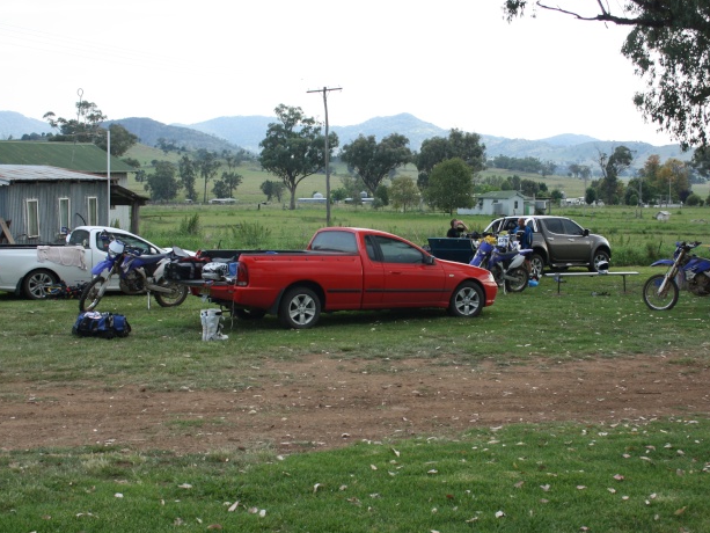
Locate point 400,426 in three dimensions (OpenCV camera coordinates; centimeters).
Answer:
(41, 144, 763)

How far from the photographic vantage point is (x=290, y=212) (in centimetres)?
7637

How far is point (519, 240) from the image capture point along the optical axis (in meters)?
21.9

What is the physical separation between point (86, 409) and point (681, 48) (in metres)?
15.3

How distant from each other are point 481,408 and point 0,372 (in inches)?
223

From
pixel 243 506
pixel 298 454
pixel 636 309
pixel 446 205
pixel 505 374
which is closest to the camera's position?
pixel 243 506

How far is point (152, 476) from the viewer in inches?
228

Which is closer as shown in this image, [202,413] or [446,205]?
[202,413]

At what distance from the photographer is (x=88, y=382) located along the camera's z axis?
948 centimetres

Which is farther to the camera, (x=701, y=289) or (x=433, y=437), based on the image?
(x=701, y=289)

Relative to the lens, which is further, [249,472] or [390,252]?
[390,252]

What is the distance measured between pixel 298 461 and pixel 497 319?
30.6 ft

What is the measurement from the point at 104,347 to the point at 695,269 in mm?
10532

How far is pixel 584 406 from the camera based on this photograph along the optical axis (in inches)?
335

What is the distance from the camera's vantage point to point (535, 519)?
196 inches

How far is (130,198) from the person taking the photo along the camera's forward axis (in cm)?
3026

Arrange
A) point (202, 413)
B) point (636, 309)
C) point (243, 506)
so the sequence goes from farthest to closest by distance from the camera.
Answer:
point (636, 309), point (202, 413), point (243, 506)

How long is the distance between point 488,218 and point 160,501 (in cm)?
6729

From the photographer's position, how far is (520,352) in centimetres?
1152

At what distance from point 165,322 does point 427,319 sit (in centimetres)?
454

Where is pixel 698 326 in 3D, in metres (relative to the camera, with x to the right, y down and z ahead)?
(5.69, 0.99, 13.94)

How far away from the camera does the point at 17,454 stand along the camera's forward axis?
6376mm

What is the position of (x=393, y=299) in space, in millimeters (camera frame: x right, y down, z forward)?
(646, 557, 14337)
